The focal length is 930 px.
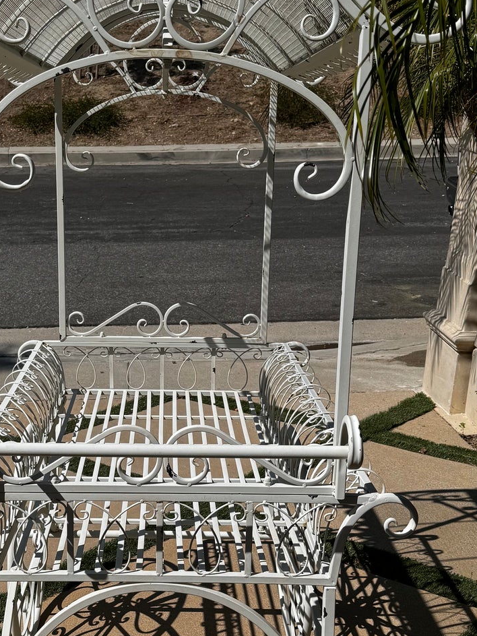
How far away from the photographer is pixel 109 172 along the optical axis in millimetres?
16054

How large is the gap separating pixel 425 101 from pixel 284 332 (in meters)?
3.57

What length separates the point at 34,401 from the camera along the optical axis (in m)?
3.86

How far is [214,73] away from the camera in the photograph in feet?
64.7

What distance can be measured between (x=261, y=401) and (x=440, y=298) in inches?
91.4

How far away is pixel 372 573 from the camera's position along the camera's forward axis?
4290 mm

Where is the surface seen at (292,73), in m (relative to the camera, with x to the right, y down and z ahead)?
(0.23, -1.07, 4.16)

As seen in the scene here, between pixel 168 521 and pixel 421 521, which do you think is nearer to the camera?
pixel 168 521

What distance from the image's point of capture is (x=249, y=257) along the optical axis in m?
10.8

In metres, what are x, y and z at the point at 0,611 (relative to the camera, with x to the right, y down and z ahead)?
(-1.04, 1.29, 3.94)

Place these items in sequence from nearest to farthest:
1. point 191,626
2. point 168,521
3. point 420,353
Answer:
point 168,521 → point 191,626 → point 420,353

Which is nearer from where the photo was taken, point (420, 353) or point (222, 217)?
point (420, 353)

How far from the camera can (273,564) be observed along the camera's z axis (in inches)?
152

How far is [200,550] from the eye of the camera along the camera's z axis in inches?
156

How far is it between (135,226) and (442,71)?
808 cm

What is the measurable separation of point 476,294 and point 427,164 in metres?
9.66

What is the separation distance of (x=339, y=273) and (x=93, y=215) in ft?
13.7

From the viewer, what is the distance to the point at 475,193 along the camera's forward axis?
19.8ft

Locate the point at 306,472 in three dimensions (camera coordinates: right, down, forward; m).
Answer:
(0.24, 0.54, 3.26)

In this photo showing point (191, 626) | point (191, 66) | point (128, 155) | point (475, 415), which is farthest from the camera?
point (191, 66)

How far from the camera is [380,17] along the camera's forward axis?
2.54m

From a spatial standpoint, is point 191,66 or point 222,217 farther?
point 191,66

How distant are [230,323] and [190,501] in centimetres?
558
